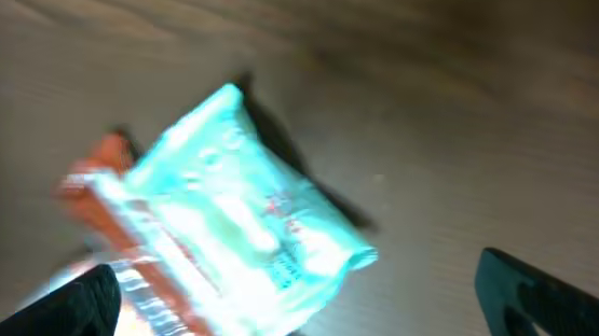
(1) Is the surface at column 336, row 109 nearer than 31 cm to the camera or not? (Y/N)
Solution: Y
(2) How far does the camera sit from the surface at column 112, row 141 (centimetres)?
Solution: about 20.3 cm
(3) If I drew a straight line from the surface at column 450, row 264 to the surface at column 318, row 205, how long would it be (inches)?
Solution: about 3.3 in
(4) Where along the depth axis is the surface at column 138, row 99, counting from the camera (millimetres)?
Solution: about 203 mm
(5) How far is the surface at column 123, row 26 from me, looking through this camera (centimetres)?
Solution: about 19.8 cm
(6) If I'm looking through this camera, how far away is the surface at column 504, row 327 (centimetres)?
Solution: about 8.7 cm
